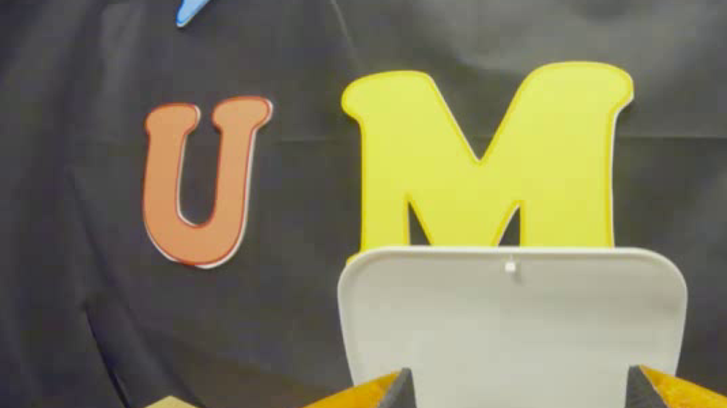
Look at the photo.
the spot at 485,78 depth (from camera) = 46.8 cm
larger camera distance the spot at 406,293 or the spot at 631,90 = the spot at 631,90
the spot at 259,317 camera distance = 62.7 cm
